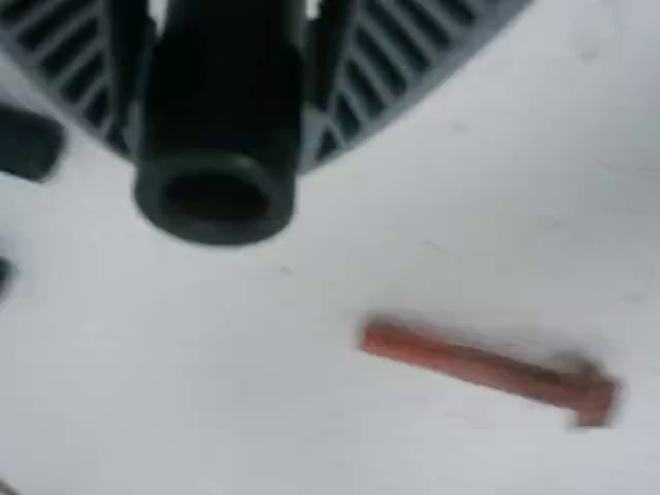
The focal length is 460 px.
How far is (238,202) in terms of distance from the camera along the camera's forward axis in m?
0.066

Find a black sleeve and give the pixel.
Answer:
(218, 155)
